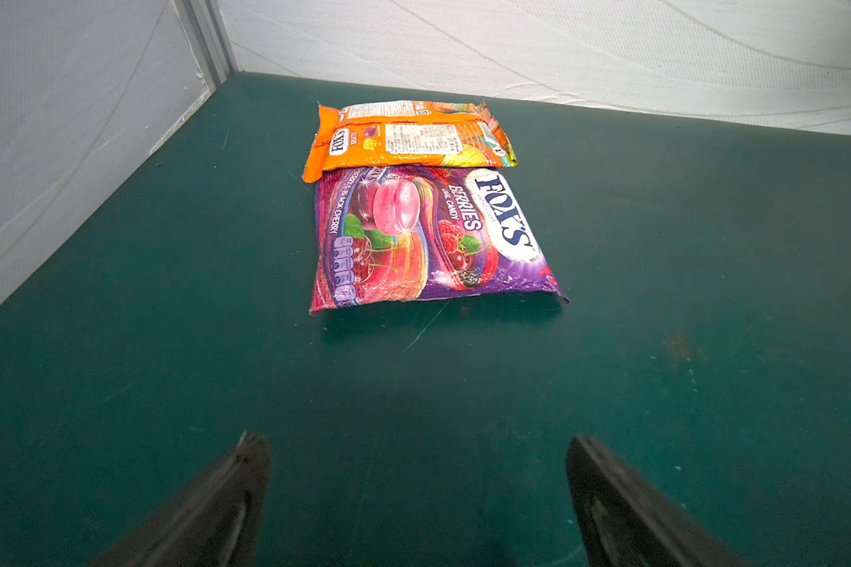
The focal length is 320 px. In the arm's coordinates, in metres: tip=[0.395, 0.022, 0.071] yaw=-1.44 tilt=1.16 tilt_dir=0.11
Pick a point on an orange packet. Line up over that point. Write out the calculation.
Orange packet: pixel (411, 135)
Where the gripper would land: (412, 488)
Error right in the picture ≈ -0.004 m
Error up in the picture ≈ 0.226 m
Picture right, in the arm's axes = (cos(yaw), sin(yaw)) = (cos(-1.44), sin(-1.44)) = (0.130, -0.991)
Picture up, in the arm's axes = (-sin(yaw), cos(yaw)) = (0.991, 0.130)
Move = error right × picture right + error up × picture up = -0.004 × (0.130, -0.991) + 0.226 × (0.991, 0.130) = (0.223, 0.033) m
Target = tip + move = (0.395, 0.022) + (0.223, 0.033) = (0.618, 0.055) m
Length of the move = √(0.223² + 0.033²) = 0.225 m
Already lined up (within 0.02 m)? 0.225 ≥ 0.02, so no
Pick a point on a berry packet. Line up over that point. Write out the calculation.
Berry packet: pixel (425, 236)
Where the gripper would land: (412, 488)
Error right in the picture ≈ 0.007 m
Error up in the picture ≈ 0.119 m
Picture right, in the arm's axes = (cos(yaw), sin(yaw)) = (cos(-1.44), sin(-1.44)) = (0.130, -0.991)
Picture up, in the arm's axes = (-sin(yaw), cos(yaw)) = (0.991, 0.130)
Move = error right × picture right + error up × picture up = 0.007 × (0.130, -0.991) + 0.119 × (0.991, 0.130) = (0.119, 0.009) m
Target = tip + move = (0.395, 0.022) + (0.119, 0.009) = (0.514, 0.031) m
Length of the move = √(0.119² + 0.009²) = 0.119 m
Already lined up (within 0.02 m)? 0.119 ≥ 0.02, so no
